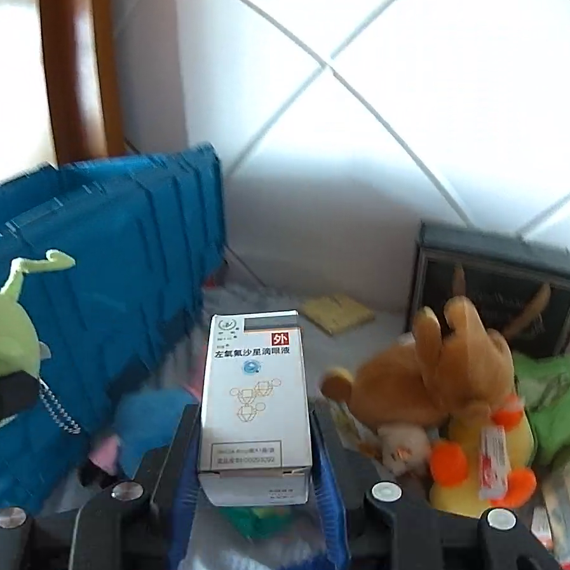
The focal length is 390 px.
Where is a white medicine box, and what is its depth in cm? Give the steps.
Location: (255, 417)
Edges: (201, 412), (307, 407)
Apparent size = sqrt((307 - 201)^2 + (412 - 407)^2) = 106 px
Real size ≈ 3.1 cm
Depth = focal length * real size / apparent size = 390 * 3.1 / 106 = 11.4 cm
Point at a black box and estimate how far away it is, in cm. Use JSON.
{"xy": [502, 271], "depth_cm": 46.7}
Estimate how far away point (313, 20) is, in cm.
50.8
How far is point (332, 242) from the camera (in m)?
0.715
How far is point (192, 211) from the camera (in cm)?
52.5
